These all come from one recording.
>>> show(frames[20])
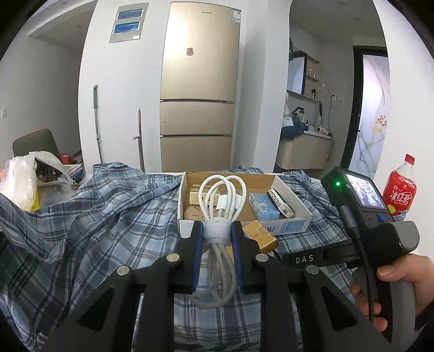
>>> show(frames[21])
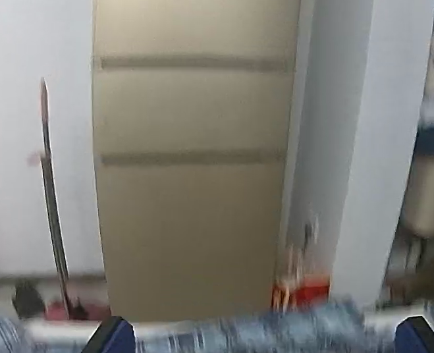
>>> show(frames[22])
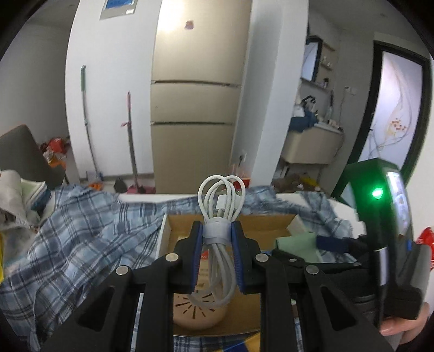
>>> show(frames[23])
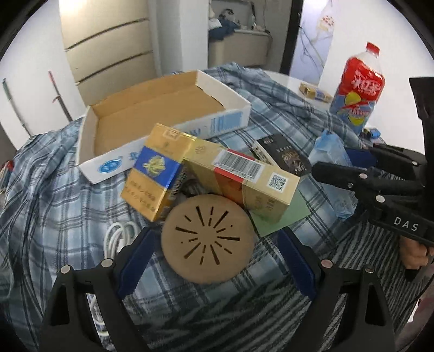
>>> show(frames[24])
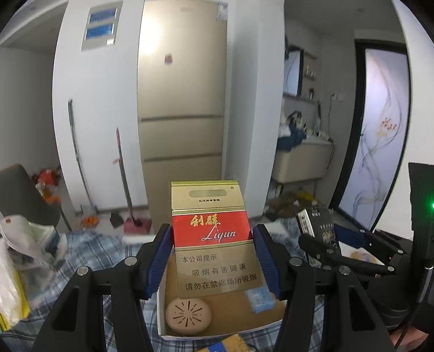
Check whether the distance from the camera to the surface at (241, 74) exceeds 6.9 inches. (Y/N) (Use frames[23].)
Y

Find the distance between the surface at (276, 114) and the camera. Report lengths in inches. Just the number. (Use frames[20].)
51.0

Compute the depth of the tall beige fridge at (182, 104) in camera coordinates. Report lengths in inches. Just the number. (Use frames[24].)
36.8

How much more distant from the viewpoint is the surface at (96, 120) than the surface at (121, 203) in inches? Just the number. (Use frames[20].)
37.2

